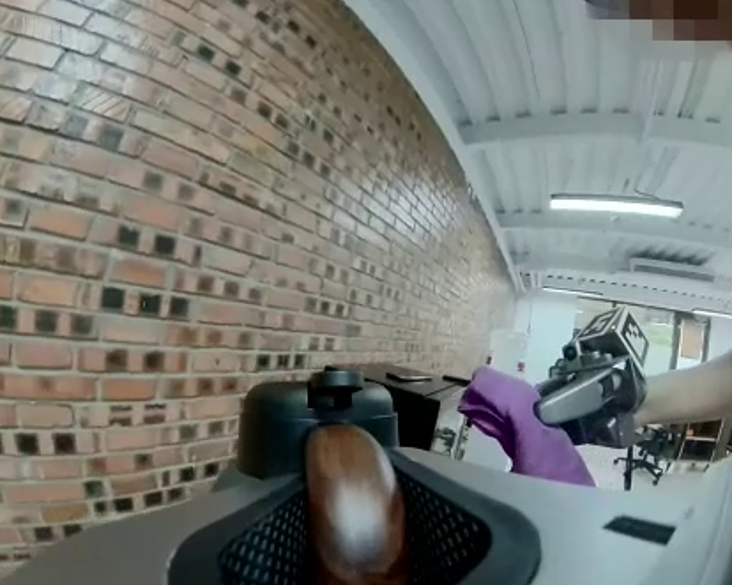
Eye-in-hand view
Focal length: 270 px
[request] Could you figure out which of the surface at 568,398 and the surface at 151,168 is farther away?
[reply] the surface at 151,168
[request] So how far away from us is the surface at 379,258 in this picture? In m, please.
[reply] 1.10m
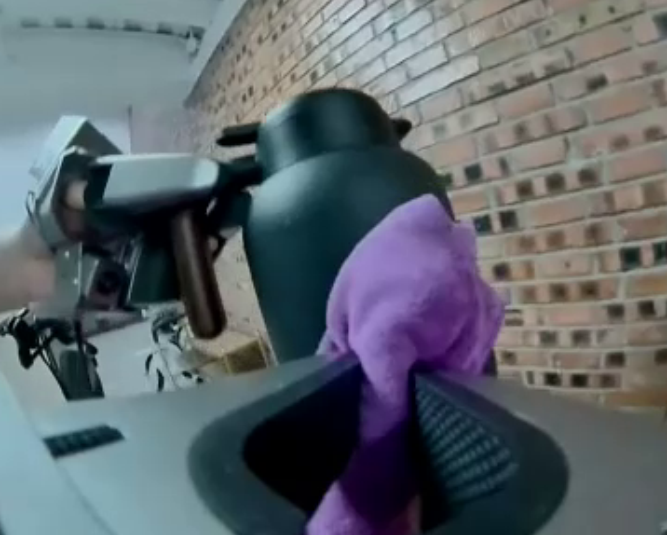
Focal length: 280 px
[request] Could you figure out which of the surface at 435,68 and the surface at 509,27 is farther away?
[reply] the surface at 435,68
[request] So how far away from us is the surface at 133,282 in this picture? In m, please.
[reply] 0.19m
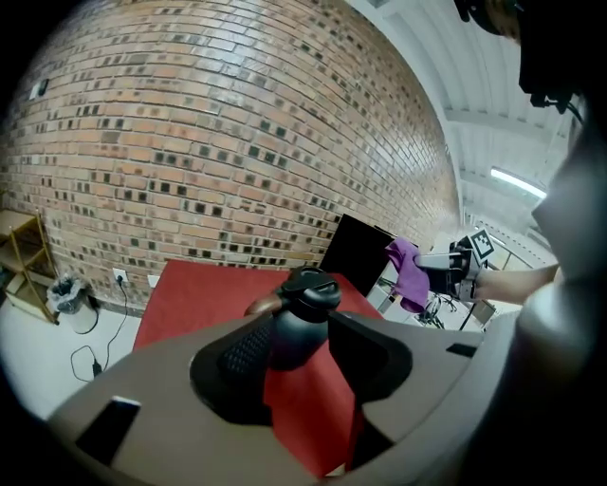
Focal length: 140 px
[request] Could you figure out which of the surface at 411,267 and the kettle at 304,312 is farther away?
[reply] the surface at 411,267
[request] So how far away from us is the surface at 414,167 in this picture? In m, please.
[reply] 1.03m
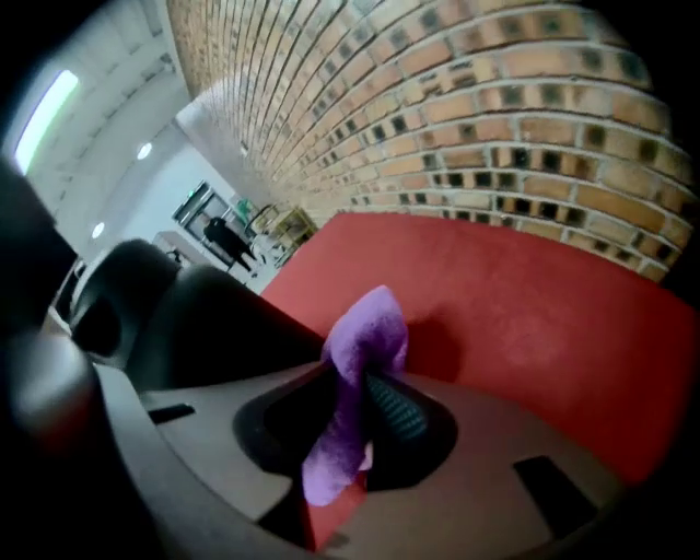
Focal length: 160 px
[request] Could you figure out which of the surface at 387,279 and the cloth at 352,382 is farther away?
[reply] the surface at 387,279
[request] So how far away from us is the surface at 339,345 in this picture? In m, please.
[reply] 0.11m
